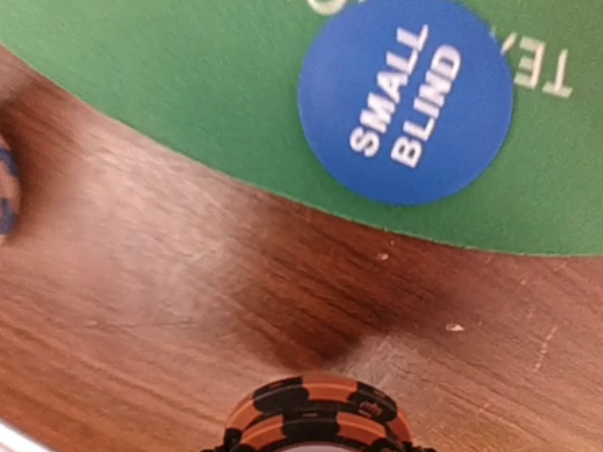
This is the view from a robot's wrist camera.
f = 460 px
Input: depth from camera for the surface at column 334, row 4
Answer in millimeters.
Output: Its depth is about 93 millimeters.
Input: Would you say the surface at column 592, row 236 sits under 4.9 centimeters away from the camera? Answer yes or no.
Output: No
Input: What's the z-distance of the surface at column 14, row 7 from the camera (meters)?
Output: That's 0.094 meters.
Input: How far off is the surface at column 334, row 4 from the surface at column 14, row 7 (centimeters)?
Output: Estimated: 8.2 centimeters.
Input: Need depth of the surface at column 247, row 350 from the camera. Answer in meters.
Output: Depth: 0.124 meters.
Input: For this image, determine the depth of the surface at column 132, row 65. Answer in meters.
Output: 0.099 meters from the camera.
